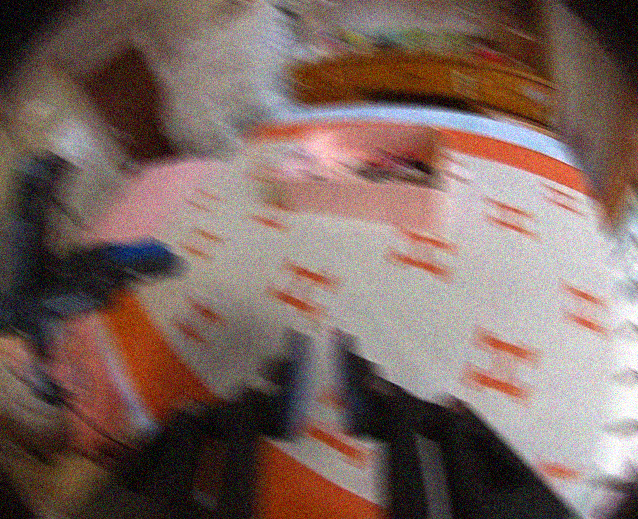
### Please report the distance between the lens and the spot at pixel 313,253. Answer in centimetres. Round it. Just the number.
23

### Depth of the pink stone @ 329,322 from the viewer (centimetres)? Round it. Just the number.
19

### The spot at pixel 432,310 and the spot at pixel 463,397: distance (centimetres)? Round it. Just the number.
7

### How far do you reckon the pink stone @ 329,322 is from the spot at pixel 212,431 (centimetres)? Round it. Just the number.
13

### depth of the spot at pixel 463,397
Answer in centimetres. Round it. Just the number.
13

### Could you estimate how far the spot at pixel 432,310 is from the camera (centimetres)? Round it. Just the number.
17

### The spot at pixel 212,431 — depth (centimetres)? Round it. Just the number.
6

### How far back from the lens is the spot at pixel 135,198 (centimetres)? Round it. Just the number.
101

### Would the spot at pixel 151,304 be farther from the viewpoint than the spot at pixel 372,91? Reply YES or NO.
NO

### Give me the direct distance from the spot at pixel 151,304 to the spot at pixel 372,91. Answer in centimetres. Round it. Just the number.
113

